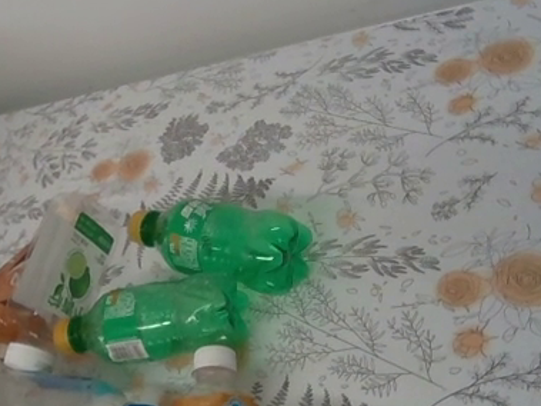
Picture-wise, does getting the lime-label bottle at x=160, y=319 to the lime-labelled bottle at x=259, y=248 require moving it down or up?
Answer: Up.
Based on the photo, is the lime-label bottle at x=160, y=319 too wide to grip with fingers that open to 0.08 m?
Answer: No.
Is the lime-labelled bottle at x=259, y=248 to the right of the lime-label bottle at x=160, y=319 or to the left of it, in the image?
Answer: Right.
